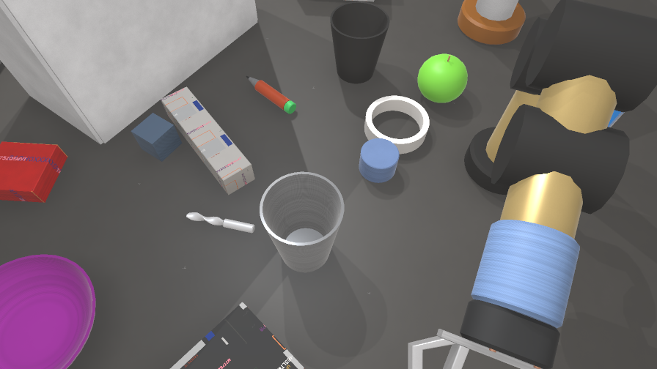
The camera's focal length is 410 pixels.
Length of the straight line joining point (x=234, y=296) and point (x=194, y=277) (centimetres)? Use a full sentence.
In the real scene, point (x=234, y=296) and point (x=194, y=277) are separated by 5.5 centimeters, point to point.
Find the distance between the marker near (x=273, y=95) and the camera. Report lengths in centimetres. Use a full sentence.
The marker near (x=273, y=95) appears at a camera distance of 63.6 centimeters.
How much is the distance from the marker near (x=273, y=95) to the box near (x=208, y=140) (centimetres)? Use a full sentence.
The box near (x=208, y=140) lies at a distance from the marker near (x=273, y=95) of about 13.3 centimeters.
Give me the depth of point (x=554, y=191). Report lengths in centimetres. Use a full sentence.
The distance from the camera to point (x=554, y=191) comes out to 32.4 centimeters.
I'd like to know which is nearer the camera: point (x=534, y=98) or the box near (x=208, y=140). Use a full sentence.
Of the box near (x=208, y=140) and point (x=534, y=98), the one nearer the lens is point (x=534, y=98).
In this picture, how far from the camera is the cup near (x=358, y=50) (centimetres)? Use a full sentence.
By my estimate, the cup near (x=358, y=50) is 60.7 centimeters from the camera.
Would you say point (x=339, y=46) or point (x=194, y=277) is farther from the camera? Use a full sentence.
Of point (x=339, y=46) and point (x=194, y=277), the more remote from the camera is point (x=339, y=46).
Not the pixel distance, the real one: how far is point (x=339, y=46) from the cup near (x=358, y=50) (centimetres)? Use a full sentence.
The straight-line distance between point (x=339, y=46) and the cup near (x=358, y=50) is 3.1 centimeters.
